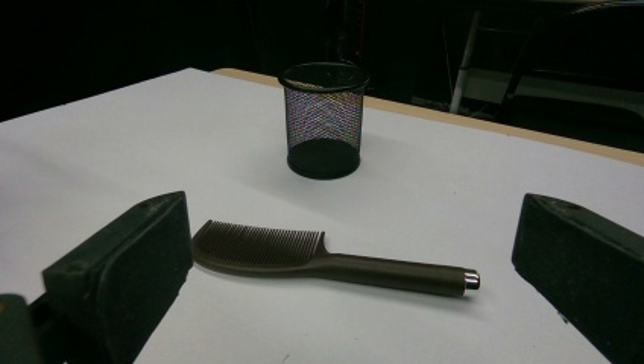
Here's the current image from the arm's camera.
**Question:** Vertically in the image, from the comb to the cup: up or down?
**Answer:** up

**Question:** Quick check: is the cup too wide for fingers that open to 30mm? Yes or no?
**Answer:** Yes.

